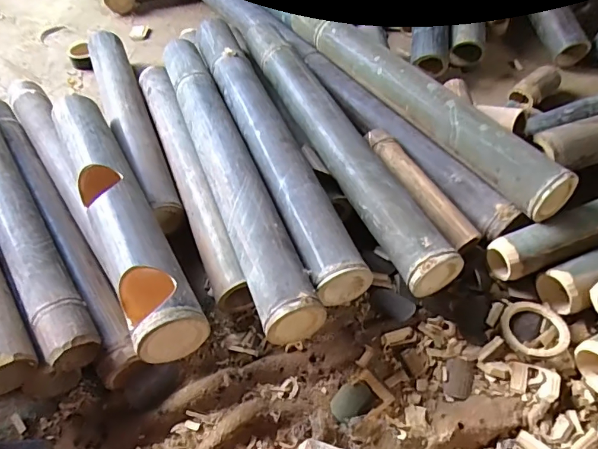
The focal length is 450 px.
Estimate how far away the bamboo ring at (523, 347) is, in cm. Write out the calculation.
Edges: (500, 328), (569, 328)
Actual span ≈ 8.8 cm
Apparent span = 569 − 500 = 69 px
Distance = focal length × actual span ÷ apparent span = 450 × 8.8 ÷ 69 = 57.4 cm
